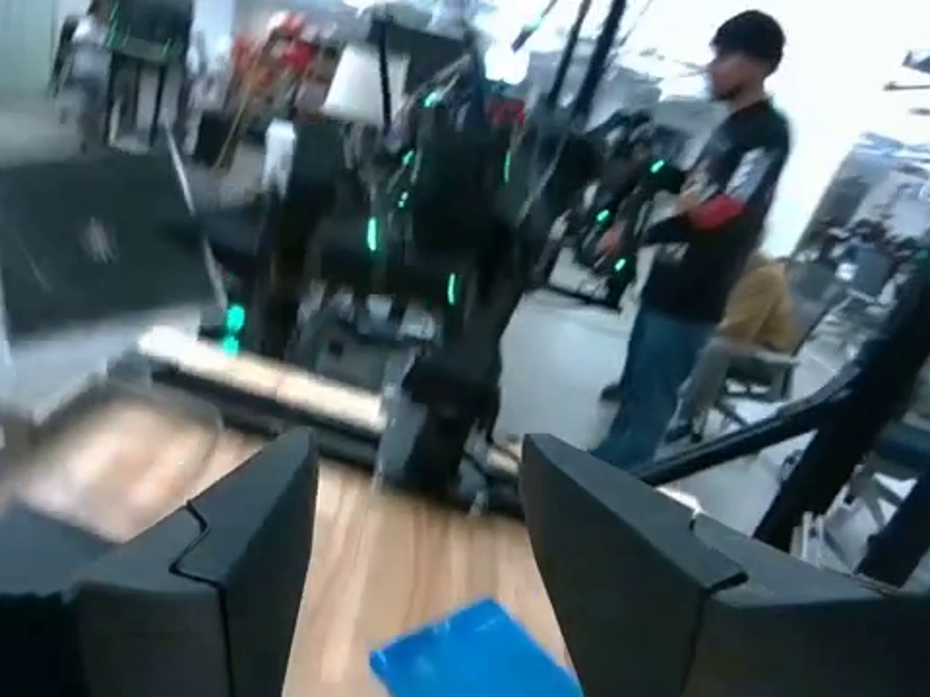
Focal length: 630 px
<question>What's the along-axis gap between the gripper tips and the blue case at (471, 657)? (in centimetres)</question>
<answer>28.0 cm</answer>
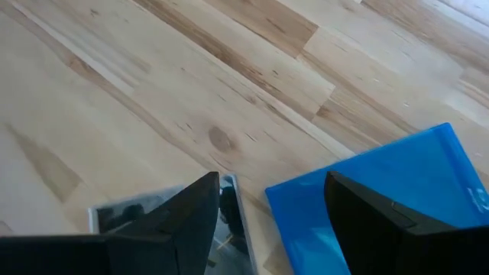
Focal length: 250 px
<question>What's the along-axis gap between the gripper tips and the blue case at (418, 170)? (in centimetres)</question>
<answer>9.4 cm</answer>
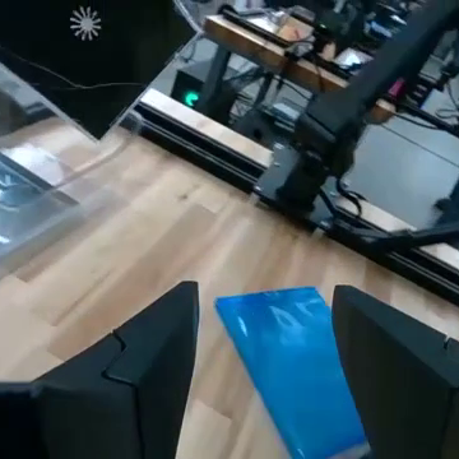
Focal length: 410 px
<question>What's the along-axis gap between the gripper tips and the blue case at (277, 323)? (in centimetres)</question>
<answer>28.4 cm</answer>
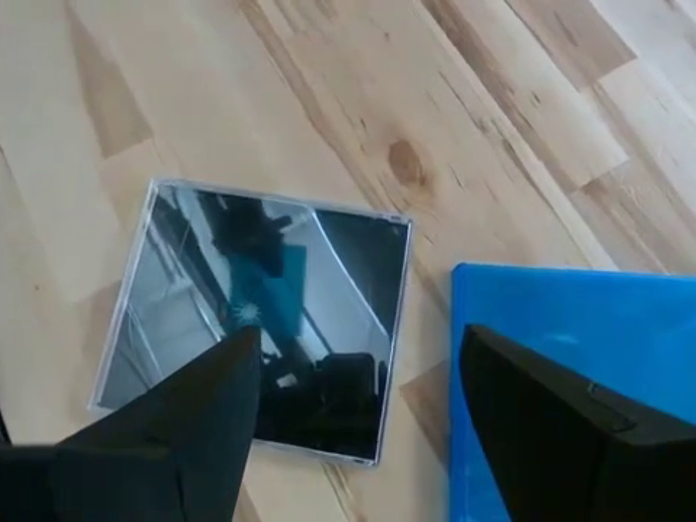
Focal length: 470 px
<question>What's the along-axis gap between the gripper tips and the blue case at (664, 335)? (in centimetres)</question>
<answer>10.4 cm</answer>
